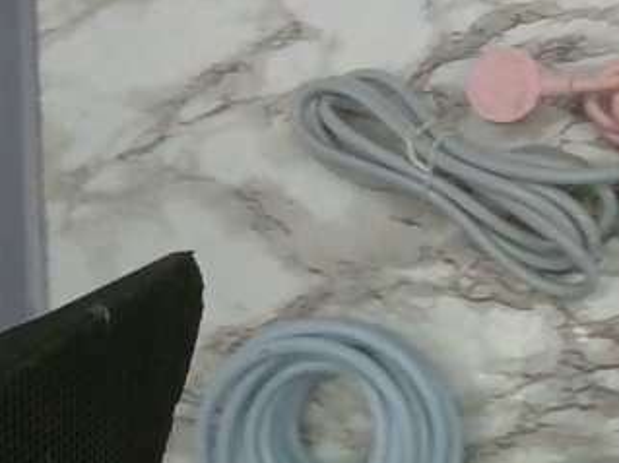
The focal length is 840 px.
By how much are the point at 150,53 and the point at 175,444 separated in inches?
8.49

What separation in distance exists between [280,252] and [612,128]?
180mm

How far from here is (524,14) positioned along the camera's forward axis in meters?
0.417

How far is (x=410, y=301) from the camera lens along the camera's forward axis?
0.415 meters

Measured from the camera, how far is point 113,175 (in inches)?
19.50

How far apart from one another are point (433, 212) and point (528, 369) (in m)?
0.090

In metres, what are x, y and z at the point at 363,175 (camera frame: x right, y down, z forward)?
(0.028, -0.028, 0.418)

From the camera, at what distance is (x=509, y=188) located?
362 mm

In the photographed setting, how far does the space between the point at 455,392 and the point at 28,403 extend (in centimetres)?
31.9

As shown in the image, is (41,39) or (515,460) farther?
(41,39)

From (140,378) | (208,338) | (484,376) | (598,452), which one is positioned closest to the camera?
(140,378)

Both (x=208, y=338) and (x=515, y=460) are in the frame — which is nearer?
(x=515, y=460)

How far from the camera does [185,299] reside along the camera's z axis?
0.488 ft

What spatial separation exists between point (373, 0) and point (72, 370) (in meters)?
0.376

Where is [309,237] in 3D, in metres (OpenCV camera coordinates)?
(0.002, 0.003, 0.442)

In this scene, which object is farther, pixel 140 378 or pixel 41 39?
pixel 41 39

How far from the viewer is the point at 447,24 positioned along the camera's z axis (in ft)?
1.423

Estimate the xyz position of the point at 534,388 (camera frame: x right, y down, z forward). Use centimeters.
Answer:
(10.5, 7.3, 38.4)

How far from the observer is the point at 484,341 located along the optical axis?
1.302 ft

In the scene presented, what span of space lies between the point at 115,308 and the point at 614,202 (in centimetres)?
28.4

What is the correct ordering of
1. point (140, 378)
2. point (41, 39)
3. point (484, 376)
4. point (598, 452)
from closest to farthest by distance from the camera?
1. point (140, 378)
2. point (598, 452)
3. point (484, 376)
4. point (41, 39)

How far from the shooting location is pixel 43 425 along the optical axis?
10.4 cm

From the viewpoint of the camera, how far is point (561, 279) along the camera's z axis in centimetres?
38.6
